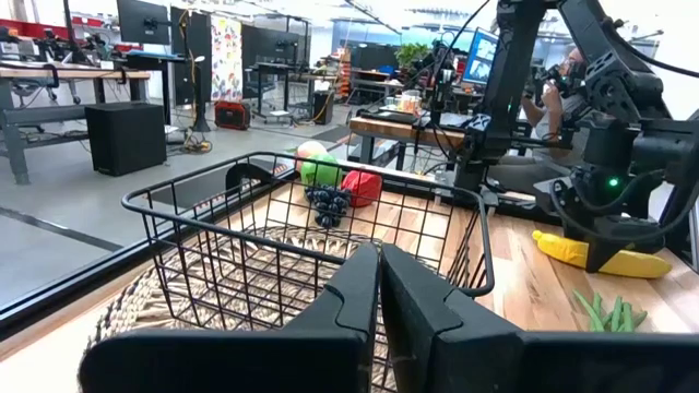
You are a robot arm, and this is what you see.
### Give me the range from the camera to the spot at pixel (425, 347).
approximately 62 mm

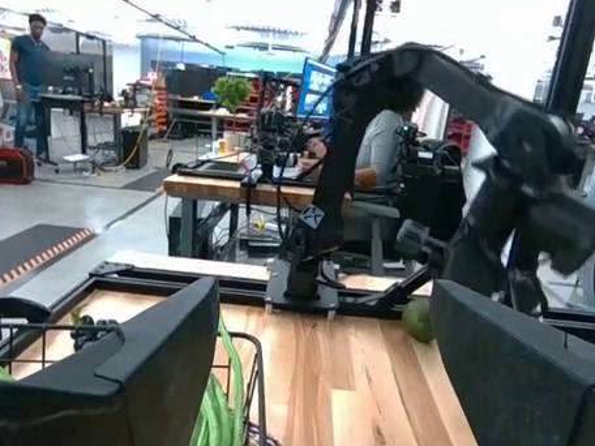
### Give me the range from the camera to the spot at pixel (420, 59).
approximately 567 mm

